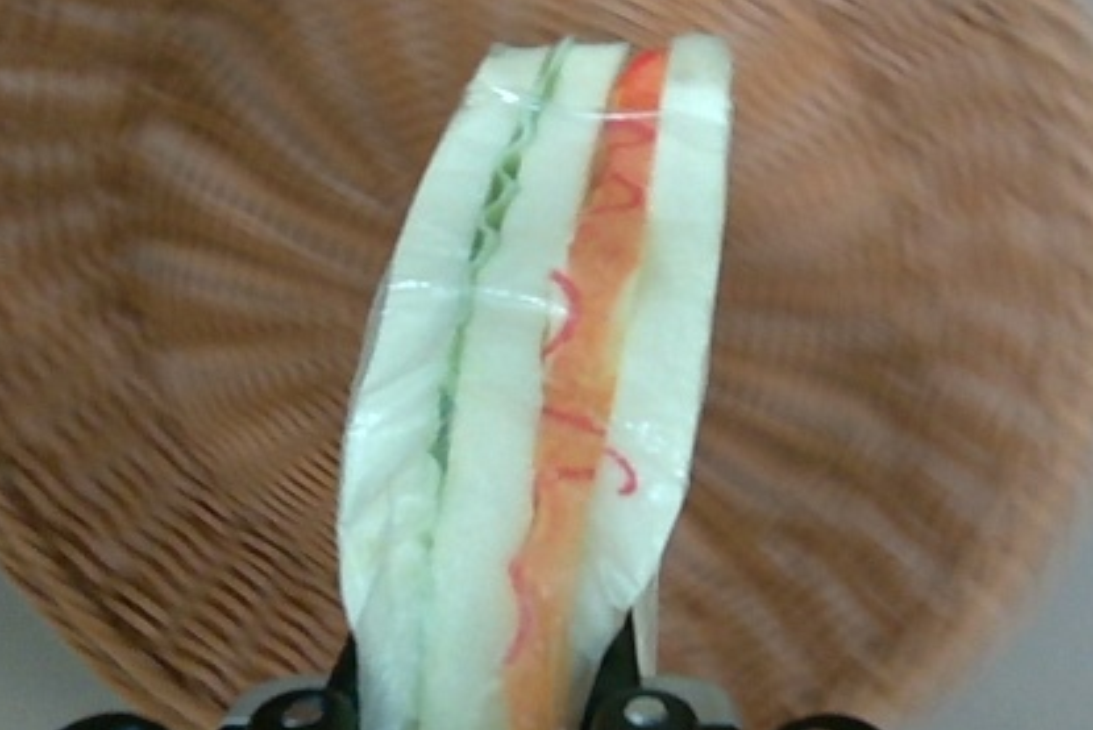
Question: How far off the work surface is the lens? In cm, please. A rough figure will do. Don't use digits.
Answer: Twenty-eight centimetres.

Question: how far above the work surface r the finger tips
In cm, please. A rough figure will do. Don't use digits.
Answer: Fourteen centimetres.

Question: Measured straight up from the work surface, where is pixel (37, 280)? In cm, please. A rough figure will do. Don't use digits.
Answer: Three centimetres.

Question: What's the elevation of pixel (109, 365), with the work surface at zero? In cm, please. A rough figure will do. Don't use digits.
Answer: Two centimetres.

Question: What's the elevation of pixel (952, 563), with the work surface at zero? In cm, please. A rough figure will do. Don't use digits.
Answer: Five centimetres.

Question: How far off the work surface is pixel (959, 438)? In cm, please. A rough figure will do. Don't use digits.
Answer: Four centimetres.

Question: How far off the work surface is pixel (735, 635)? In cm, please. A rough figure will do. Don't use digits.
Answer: Three centimetres.

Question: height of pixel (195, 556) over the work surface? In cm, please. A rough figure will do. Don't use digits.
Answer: Three centimetres.

